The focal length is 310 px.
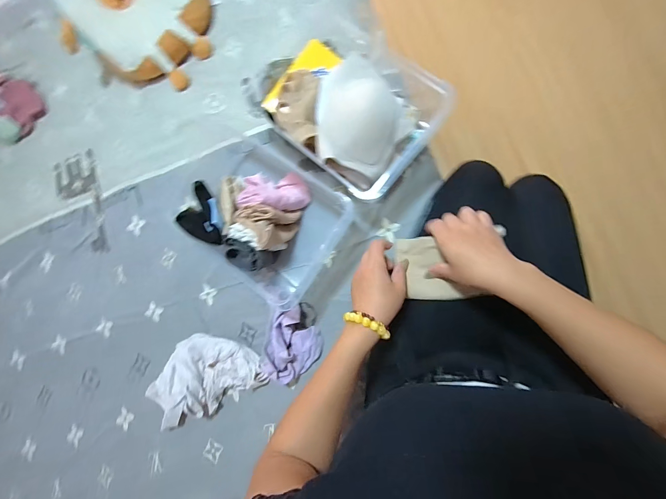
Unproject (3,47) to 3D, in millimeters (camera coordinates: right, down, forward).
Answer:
(-855, -525, 795)

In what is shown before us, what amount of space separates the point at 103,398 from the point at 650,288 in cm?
143.2

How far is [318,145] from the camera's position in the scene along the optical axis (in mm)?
529

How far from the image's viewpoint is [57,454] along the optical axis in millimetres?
737

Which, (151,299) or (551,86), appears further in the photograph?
(551,86)

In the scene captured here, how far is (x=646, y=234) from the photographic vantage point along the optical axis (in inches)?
33.19

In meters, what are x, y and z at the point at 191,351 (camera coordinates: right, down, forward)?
(-0.295, 0.212, 0.637)

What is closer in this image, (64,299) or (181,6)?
(181,6)

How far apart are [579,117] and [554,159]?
151mm

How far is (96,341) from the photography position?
28.33 inches

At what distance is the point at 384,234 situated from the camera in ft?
1.960

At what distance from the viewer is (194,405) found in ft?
1.993

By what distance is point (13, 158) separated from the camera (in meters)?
0.807

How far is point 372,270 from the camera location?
17.43 inches

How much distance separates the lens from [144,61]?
2.289 feet

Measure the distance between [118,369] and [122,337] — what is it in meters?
0.075

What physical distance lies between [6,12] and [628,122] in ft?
5.579

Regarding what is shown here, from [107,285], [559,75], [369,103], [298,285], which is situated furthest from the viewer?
[559,75]

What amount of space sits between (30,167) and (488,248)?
1088 millimetres

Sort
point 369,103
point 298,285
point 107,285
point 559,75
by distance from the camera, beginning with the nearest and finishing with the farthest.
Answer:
point 369,103 → point 298,285 → point 107,285 → point 559,75

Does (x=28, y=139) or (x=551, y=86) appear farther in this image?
(x=551, y=86)

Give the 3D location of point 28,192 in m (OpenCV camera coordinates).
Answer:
(-0.813, -0.153, 0.818)

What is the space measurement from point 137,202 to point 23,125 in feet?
1.259
